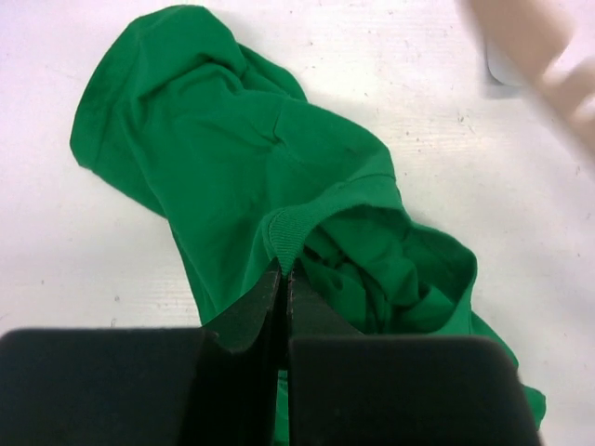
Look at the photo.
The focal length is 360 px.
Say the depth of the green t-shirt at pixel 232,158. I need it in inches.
Roughly 10.3 in.
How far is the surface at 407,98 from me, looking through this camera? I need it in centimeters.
Roughly 28.3 cm.
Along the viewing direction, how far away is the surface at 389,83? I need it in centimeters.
Roughly 28.3 cm.
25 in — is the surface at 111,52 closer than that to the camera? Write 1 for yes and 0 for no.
1
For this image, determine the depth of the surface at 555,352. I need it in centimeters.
Roughly 29.8 cm.
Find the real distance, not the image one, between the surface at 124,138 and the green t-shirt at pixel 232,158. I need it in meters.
Roughly 0.085 m.
